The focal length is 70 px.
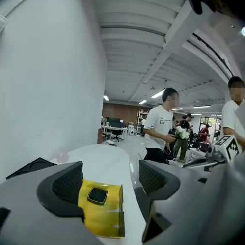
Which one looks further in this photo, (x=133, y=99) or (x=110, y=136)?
(x=133, y=99)

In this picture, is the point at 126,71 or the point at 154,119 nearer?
the point at 154,119

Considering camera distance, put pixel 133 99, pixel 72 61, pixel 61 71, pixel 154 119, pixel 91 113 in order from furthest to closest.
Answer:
pixel 133 99
pixel 91 113
pixel 154 119
pixel 72 61
pixel 61 71

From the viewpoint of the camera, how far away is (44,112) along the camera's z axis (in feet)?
0.90

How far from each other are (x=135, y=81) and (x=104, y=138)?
9.886ft

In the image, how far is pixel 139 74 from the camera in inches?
93.66

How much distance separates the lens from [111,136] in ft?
13.77

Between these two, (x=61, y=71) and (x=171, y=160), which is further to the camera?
(x=171, y=160)

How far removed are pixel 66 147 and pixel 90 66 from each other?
997 mm

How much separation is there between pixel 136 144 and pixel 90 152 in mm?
3469

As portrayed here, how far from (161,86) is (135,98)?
7.016ft

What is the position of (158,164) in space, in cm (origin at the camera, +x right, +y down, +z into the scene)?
(4.0, 4.5, 7.1)

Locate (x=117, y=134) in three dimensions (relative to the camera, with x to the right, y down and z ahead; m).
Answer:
(-0.296, 0.690, 4.098)

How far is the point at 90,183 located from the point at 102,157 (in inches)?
10.80

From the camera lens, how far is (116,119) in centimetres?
404.3

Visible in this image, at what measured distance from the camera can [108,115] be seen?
4870mm

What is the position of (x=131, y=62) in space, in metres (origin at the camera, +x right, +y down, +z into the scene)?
(0.283, -1.699, 1.777)

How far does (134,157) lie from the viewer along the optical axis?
2.43 meters

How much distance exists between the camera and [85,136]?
913mm

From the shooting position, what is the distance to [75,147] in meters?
0.66

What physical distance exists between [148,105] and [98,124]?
459.4 centimetres

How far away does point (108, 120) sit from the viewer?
13.050 feet

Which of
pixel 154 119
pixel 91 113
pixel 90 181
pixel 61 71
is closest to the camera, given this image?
pixel 90 181
